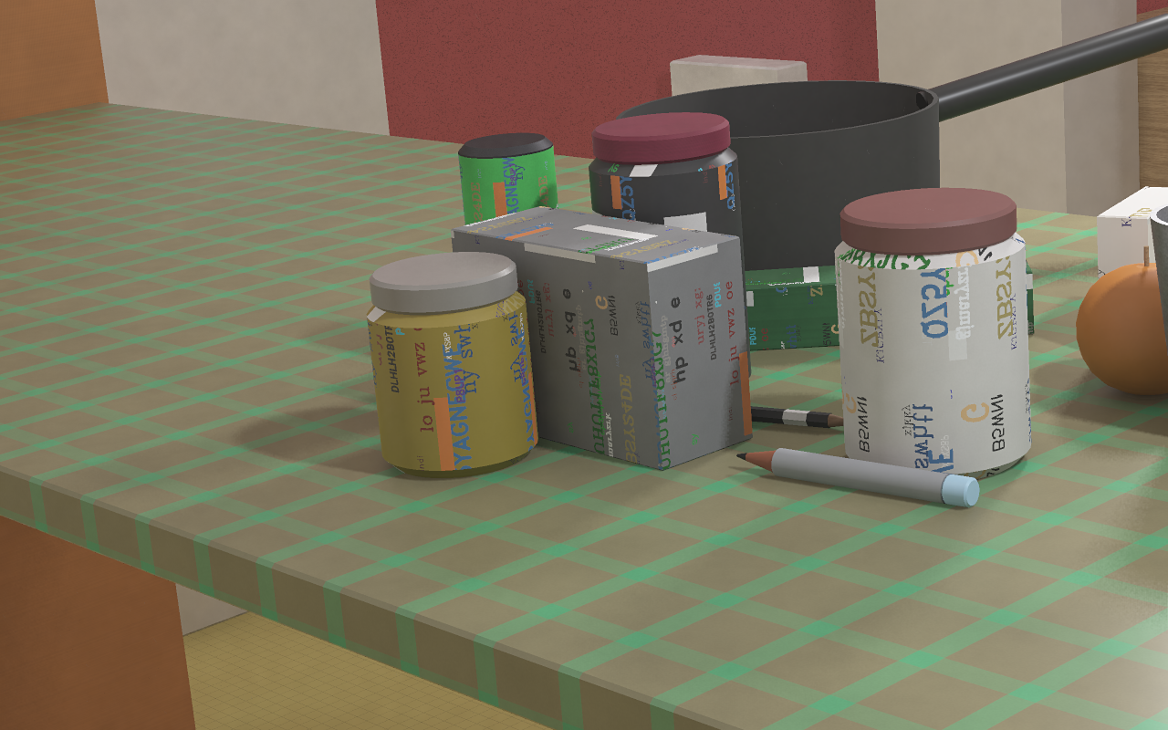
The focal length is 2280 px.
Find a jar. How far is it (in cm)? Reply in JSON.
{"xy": [933, 331], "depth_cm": 103.7}
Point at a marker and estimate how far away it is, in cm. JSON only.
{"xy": [868, 475], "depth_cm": 105.2}
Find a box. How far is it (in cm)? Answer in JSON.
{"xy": [628, 331], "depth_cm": 110.7}
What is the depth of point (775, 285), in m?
1.30
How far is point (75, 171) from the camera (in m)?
2.09
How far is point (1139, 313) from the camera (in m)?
1.13
